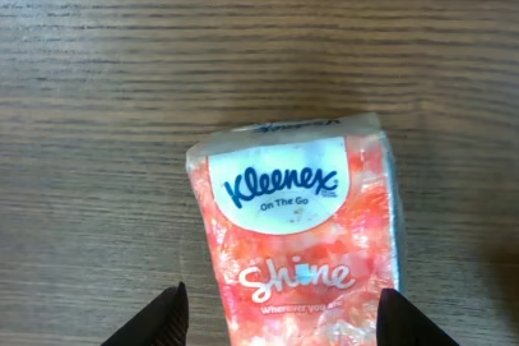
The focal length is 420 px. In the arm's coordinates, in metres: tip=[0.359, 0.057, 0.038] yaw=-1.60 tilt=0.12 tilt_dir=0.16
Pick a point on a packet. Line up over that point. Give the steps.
Packet: at (292, 180)
Where the gripper would land: (282, 262)
Gap right in the image ~ 0.002 m
Gap up in the image ~ 0.024 m
Image right, in the arm's axes = (cos(yaw), sin(yaw)) = (cos(-1.60), sin(-1.60)) = (-0.029, -1.000)
Image up, in the arm's axes = (-sin(yaw), cos(yaw)) = (1.000, -0.029)
Move = gap right * image right + gap up * image up = 0.002 * (-0.029, -1.000) + 0.024 * (1.000, -0.029) = (0.024, -0.003) m
New position = tip + move = (0.359, 0.057) + (0.024, -0.003) = (0.383, 0.054) m
Length of the move = sqrt(0.024**2 + (-0.003)**2) = 0.024 m
Lined up before moving (within 0.02 m)? 0.024 >= 0.02, so no
